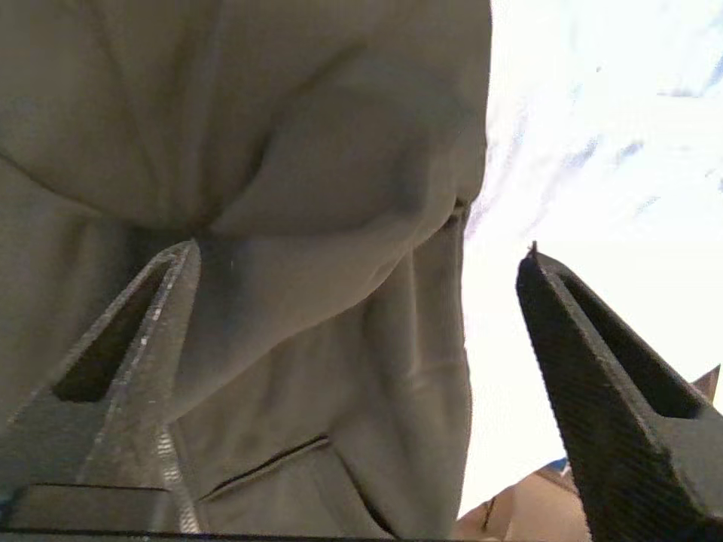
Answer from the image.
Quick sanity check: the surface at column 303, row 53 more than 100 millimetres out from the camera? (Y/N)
Y

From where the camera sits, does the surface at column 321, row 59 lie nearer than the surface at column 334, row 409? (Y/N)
Y

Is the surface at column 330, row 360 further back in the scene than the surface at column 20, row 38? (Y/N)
Y

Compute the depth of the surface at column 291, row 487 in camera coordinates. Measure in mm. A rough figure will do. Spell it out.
two hundred ninety-four millimetres

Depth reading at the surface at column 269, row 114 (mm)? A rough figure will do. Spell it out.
two hundred fifty-one millimetres

